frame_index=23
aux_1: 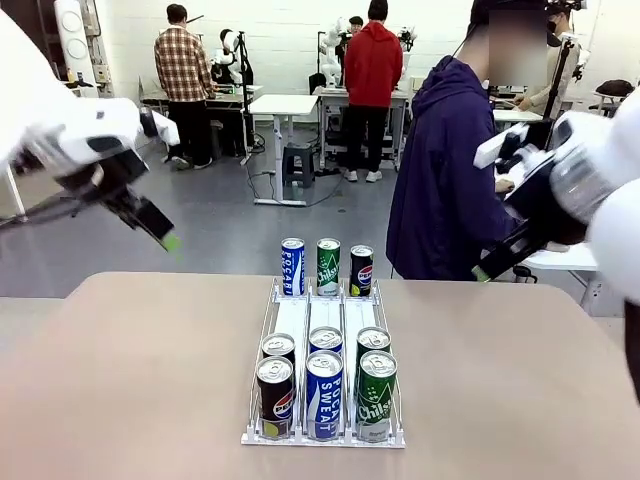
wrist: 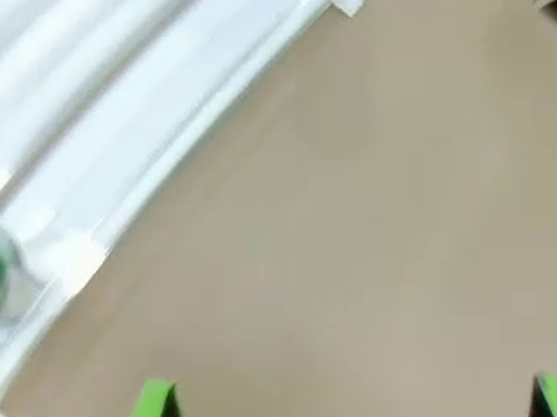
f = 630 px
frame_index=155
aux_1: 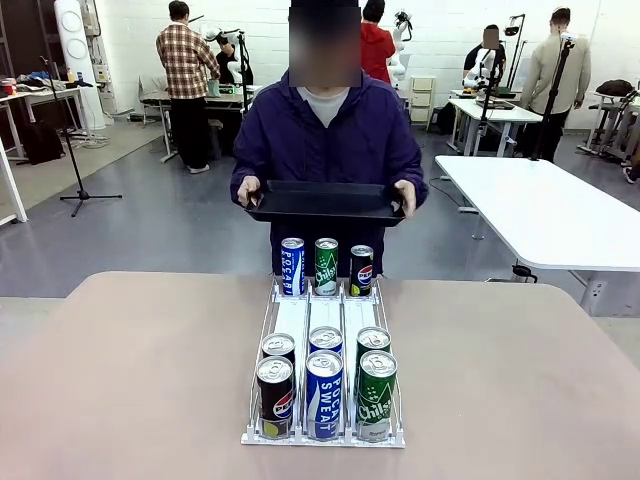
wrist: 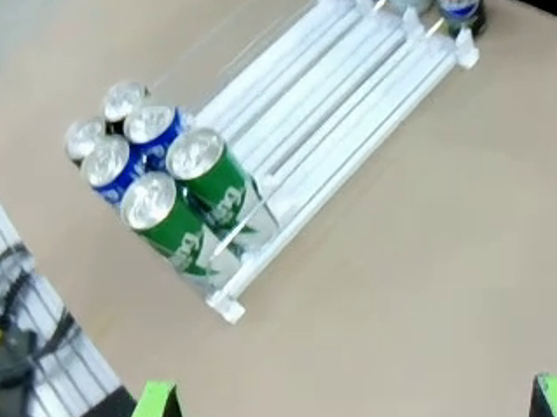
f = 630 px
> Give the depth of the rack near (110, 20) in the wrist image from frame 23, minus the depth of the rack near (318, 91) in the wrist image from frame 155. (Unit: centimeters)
-29.7 centimetres
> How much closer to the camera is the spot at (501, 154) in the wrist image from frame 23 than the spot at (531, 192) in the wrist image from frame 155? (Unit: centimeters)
13.0 centimetres
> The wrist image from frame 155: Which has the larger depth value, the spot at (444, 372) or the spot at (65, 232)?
The spot at (65, 232)
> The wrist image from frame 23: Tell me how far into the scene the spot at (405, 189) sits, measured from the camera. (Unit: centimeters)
Approx. 39.7 centimetres
